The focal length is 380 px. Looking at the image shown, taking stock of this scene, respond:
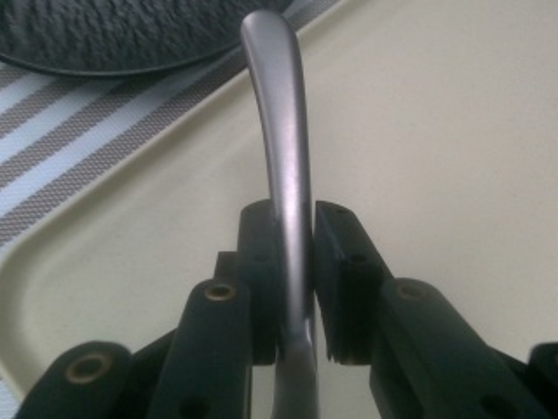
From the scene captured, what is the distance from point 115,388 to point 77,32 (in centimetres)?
17.8

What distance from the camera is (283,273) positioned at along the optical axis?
0.093 meters

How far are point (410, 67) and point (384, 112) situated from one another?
0.108 feet

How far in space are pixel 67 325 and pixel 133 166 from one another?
6.9 centimetres

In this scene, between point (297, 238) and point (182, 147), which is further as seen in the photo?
point (182, 147)

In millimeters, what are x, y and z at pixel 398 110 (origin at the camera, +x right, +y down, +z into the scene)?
(60, -50, 195)

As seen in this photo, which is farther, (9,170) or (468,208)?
(468,208)

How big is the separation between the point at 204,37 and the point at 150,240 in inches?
3.82

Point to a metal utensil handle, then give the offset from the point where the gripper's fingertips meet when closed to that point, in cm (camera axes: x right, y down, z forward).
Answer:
[285, 164], offset (-0.2, -1.9, -1.7)

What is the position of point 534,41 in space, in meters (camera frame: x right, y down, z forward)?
(0.145, -0.096, 0.222)

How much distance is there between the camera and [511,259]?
0.593 ft

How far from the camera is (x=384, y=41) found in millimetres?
206

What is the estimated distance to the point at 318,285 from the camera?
0.299 feet

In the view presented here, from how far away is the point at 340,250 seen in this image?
0.081m

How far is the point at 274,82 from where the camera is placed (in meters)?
0.103

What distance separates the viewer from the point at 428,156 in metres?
0.190

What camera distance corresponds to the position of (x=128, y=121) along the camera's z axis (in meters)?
0.177
